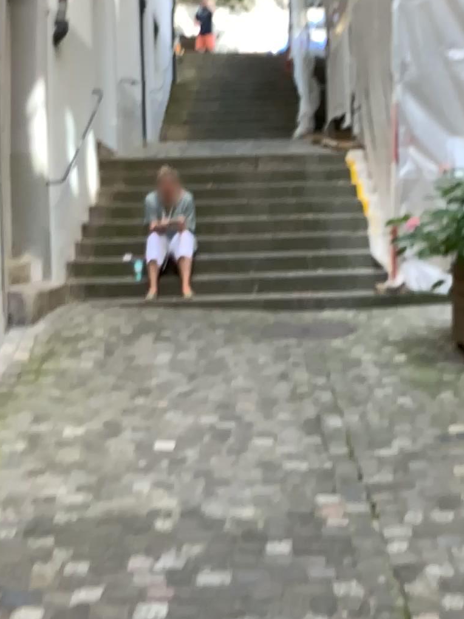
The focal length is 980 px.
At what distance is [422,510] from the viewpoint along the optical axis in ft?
11.2

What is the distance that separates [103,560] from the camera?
3.14 meters

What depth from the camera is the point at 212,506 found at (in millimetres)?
3564

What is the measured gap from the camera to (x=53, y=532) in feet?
11.0

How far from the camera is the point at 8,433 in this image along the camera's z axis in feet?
14.9

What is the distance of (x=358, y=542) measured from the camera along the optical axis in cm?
320

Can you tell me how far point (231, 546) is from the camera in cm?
321
